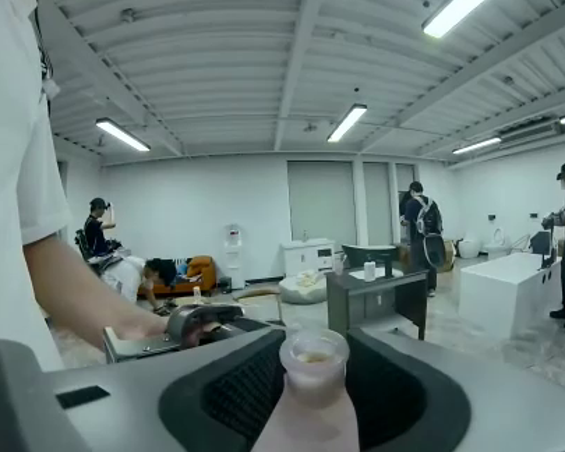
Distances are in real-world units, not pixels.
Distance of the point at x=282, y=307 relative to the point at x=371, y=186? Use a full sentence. Taking depth into account, the point at x=371, y=186 and the point at x=282, y=307 are 3.70 m apart.
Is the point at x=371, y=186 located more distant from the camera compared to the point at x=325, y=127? yes
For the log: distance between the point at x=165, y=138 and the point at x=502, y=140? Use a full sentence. The distance from the point at x=165, y=138 to the point at x=502, y=140 is 6.69 m.
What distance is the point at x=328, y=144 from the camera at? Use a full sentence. The camera sees the point at x=328, y=144 at a depth of 4.52 m.
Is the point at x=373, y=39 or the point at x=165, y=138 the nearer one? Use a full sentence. Checking the point at x=373, y=39 against the point at x=165, y=138, the one with less depth is the point at x=373, y=39.
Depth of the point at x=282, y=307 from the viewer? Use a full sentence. The distance between the lens and the point at x=282, y=307 is 3.13 m.
